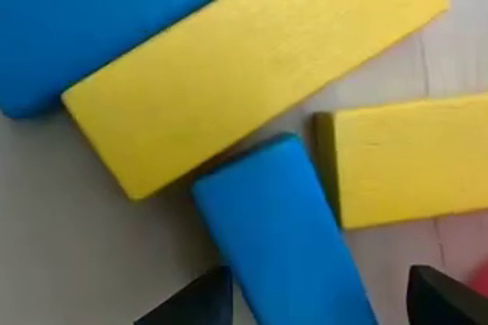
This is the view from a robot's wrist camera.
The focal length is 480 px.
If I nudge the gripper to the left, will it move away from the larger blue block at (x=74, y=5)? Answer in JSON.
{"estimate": false}

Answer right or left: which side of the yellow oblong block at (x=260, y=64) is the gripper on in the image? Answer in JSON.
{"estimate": "right"}

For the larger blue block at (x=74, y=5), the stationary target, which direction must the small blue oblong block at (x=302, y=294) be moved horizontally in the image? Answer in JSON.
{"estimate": "left"}

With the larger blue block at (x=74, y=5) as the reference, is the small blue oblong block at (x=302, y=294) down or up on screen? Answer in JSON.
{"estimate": "down"}

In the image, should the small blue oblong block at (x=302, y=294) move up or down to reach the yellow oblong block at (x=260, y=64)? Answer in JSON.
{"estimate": "up"}

